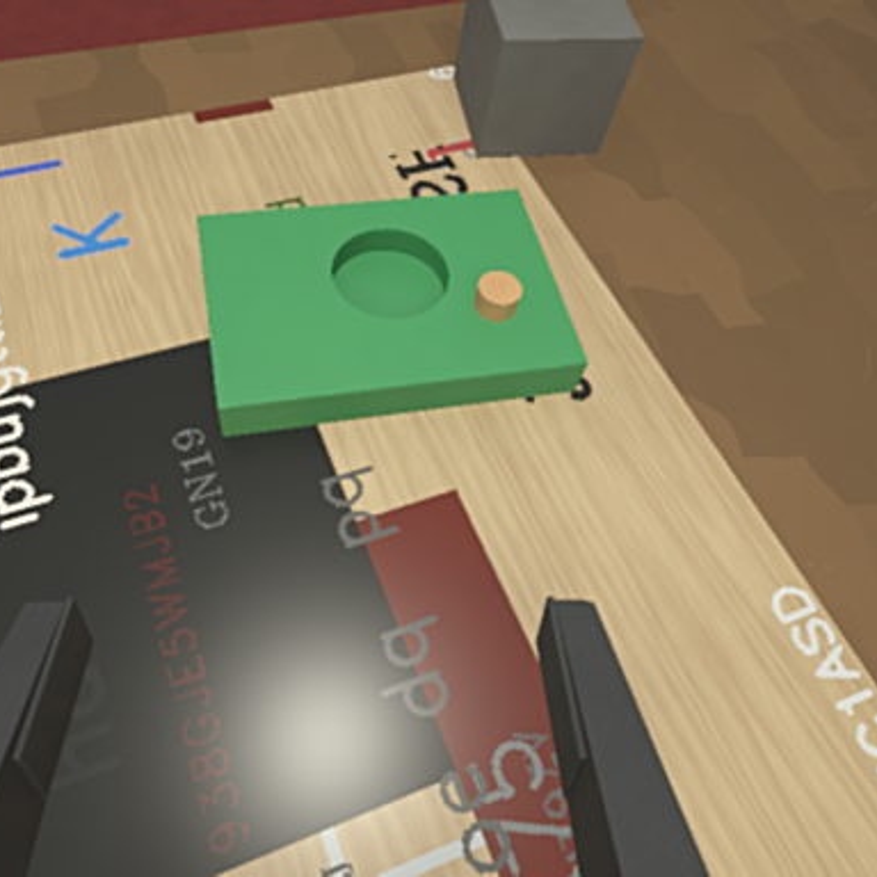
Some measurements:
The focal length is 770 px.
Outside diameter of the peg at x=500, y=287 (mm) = 14
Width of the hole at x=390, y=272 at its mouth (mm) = 39
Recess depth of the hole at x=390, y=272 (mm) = 10
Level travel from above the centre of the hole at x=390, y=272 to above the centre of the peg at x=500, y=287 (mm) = 36
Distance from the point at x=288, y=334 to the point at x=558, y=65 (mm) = 143
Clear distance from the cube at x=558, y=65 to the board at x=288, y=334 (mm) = 35
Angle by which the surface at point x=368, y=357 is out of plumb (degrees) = 90
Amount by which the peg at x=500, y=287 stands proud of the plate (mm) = 8
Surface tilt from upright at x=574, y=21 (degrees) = 90
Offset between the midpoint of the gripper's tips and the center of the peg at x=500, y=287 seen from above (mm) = 134
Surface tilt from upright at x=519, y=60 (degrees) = 0
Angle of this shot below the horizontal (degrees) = 58
